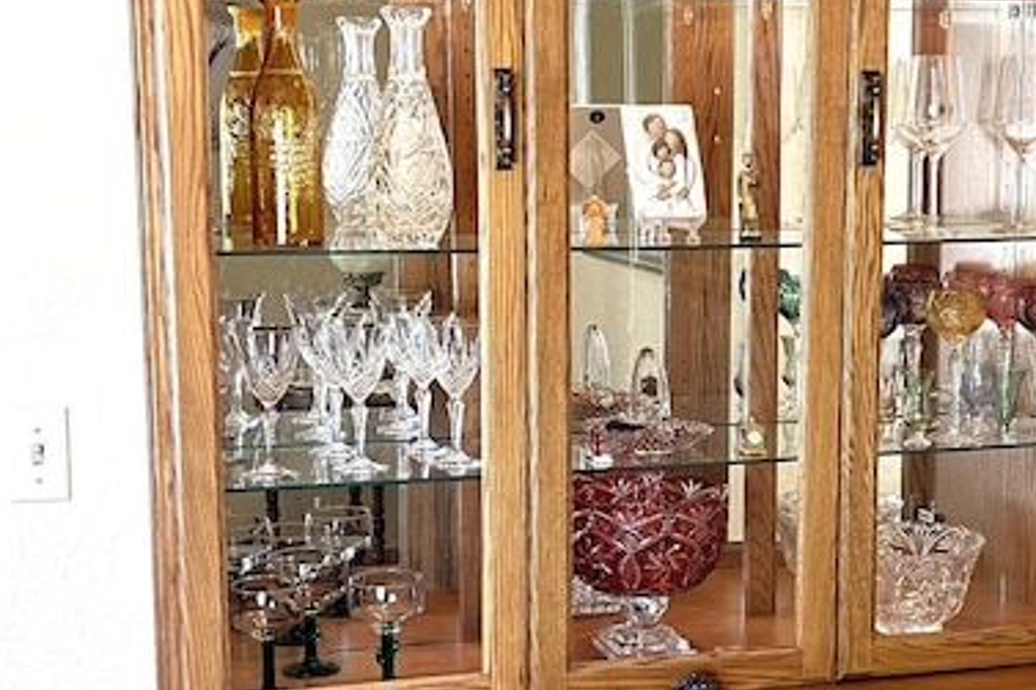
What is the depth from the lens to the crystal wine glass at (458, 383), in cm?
242.2
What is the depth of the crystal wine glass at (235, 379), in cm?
233.8
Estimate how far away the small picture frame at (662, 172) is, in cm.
252.9
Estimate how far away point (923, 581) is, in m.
2.71
